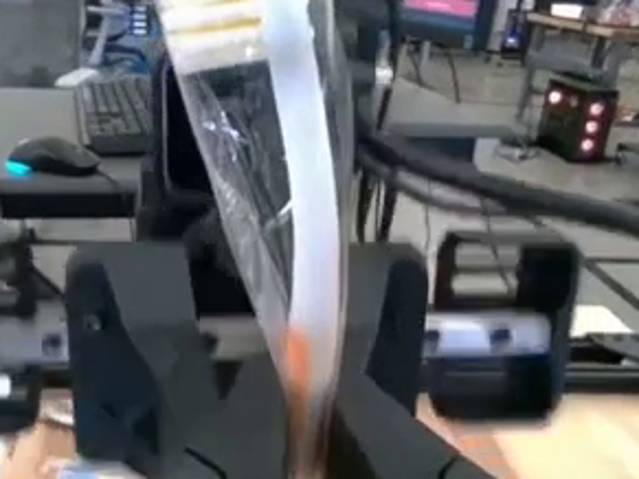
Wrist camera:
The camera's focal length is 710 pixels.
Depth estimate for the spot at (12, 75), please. 301.0 cm
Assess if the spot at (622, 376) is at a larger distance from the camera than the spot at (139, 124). No
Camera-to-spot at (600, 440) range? 62.5 cm
